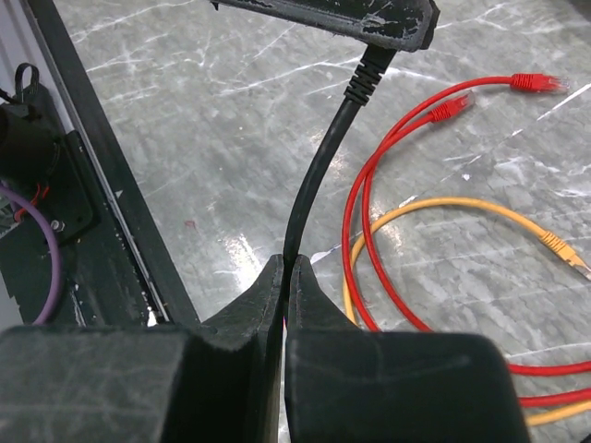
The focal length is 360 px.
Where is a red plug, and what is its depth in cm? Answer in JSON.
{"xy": [524, 82], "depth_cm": 29.7}
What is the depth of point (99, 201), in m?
0.360
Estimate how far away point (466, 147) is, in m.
0.304
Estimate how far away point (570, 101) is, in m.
0.297
